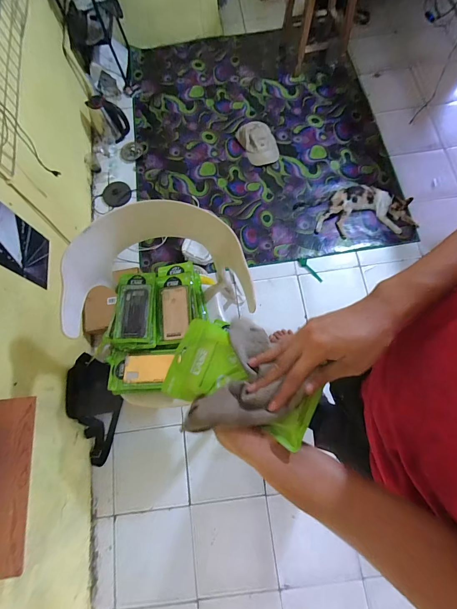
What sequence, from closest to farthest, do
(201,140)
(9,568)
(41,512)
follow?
(9,568) → (41,512) → (201,140)

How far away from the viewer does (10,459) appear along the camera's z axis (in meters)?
0.779

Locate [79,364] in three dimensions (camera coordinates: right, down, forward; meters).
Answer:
(-0.575, 0.231, 1.193)

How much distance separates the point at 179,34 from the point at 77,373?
6.341ft

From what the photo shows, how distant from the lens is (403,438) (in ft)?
1.153

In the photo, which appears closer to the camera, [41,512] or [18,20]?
[41,512]

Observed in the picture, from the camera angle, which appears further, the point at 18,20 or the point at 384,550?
the point at 18,20

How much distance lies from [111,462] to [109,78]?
6.336 ft

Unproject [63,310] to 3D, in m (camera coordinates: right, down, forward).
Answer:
(-0.409, 0.015, 0.765)

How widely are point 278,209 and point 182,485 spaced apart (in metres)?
1.314

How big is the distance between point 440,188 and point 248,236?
1021mm

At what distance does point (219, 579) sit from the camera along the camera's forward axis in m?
1.123

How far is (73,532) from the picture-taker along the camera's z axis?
1.093 meters

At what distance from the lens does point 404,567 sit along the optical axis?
0.912 feet

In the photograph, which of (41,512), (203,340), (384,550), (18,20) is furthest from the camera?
(18,20)

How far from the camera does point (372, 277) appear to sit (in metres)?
1.443

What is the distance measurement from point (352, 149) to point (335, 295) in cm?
83.8

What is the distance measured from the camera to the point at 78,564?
3.562ft

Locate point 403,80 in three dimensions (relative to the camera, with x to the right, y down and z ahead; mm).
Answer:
(1022, -1309, 1805)

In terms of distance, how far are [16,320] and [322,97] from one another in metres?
1.902

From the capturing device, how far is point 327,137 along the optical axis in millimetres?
1701

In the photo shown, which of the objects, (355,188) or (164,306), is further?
(355,188)

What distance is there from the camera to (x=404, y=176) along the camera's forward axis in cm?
161.8
